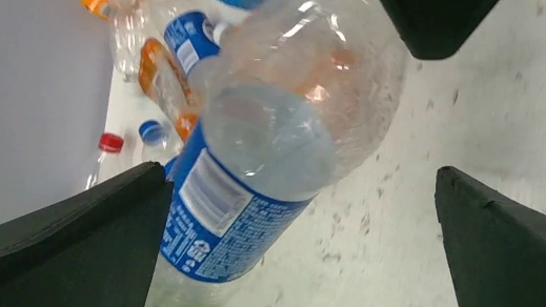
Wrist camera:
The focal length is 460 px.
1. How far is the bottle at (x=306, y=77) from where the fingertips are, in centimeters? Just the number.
3.7
